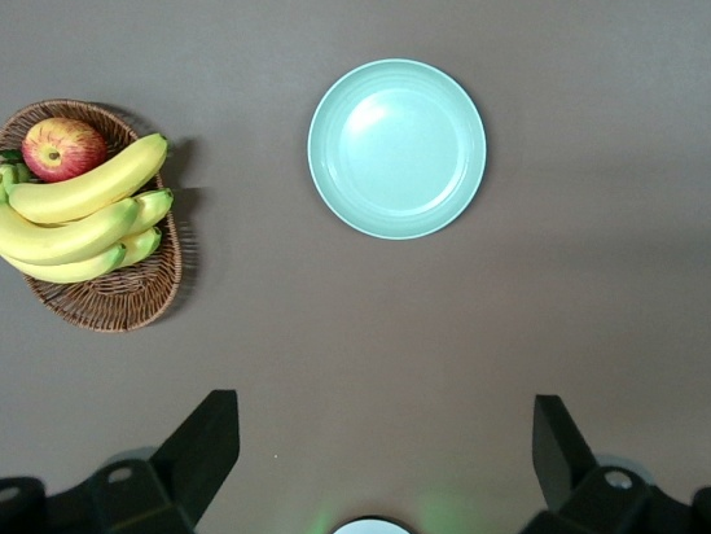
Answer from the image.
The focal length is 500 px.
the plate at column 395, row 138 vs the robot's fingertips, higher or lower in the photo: Higher.
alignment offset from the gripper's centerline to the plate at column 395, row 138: Left by 1.7 cm / up by 13.5 cm.
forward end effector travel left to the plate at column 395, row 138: 42.4 cm.
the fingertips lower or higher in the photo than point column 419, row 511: Higher.
